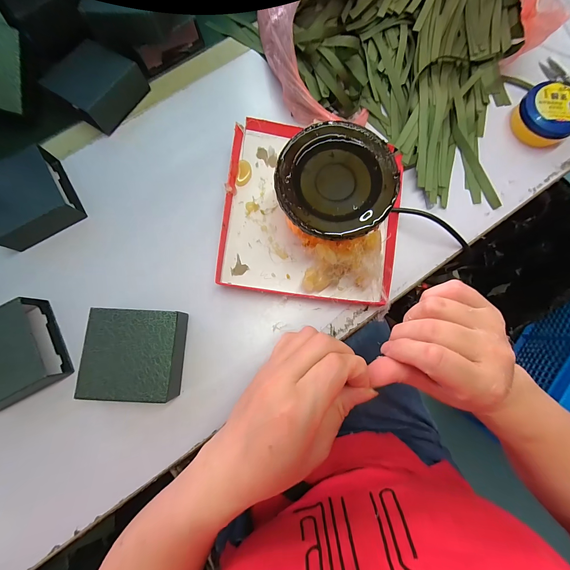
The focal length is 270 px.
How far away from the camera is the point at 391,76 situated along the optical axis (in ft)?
1.159

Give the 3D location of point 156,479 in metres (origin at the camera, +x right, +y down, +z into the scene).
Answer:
(-0.136, 0.206, 0.283)

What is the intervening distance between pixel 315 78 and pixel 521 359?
0.779 m

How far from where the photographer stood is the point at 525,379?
224 millimetres

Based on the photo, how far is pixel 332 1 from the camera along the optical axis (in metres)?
0.327

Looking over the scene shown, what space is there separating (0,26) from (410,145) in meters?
0.526

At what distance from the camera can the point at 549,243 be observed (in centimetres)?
71.8

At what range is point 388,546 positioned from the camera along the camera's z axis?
0.183 meters

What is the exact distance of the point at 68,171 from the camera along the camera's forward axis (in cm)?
34.7

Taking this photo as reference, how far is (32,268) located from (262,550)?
0.385 m

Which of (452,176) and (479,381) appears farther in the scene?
(452,176)

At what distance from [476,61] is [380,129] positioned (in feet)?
0.552

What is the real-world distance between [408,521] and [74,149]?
549 millimetres

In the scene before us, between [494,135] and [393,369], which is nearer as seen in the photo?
[393,369]

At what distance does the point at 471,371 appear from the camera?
0.558 ft

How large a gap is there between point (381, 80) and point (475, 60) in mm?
135

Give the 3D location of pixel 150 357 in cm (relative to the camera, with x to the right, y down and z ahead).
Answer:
(-13.6, 7.3, 26.9)

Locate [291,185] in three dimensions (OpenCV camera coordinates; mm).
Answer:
(6, -94, 253)

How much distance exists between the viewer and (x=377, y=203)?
25.3cm

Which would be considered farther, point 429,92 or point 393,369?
point 429,92

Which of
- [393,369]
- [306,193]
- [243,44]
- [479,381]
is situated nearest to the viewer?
[479,381]

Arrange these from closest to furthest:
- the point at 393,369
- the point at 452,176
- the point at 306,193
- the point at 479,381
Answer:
the point at 479,381 → the point at 393,369 → the point at 306,193 → the point at 452,176

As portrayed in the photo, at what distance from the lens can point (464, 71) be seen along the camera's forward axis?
0.363 meters
